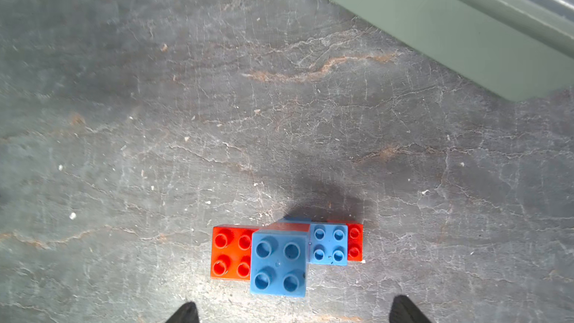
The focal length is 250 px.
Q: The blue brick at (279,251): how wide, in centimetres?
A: 3.2 centimetres
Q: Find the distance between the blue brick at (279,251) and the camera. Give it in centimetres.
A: 14.2 centimetres
